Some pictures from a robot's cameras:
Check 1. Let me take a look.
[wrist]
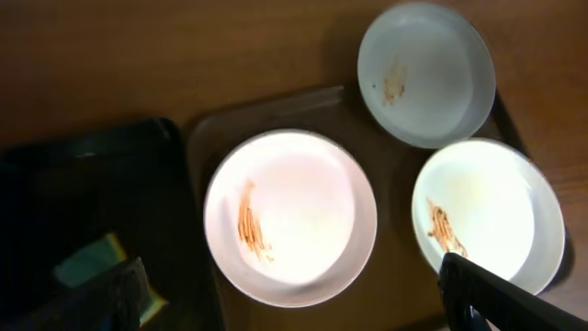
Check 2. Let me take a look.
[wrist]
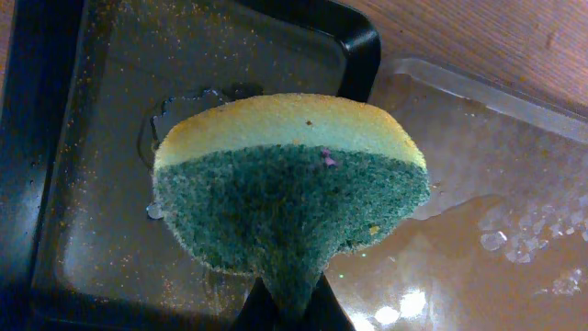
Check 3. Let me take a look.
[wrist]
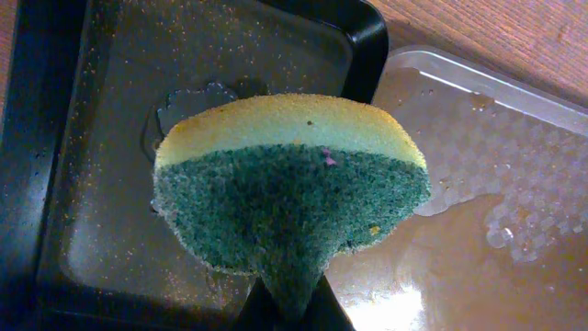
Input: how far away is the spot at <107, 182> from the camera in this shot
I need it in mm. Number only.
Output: 205
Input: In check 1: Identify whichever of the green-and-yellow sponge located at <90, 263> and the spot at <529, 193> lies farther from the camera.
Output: spot at <529, 193>
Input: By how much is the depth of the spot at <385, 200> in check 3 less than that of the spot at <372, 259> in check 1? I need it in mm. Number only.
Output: 266
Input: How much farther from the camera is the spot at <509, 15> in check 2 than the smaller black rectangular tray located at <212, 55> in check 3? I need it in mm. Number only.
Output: 34
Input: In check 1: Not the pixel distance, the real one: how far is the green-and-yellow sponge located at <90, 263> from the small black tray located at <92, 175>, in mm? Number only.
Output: 96
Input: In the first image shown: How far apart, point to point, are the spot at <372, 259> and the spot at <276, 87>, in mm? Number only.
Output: 241
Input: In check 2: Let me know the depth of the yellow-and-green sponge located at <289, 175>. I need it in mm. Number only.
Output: 65
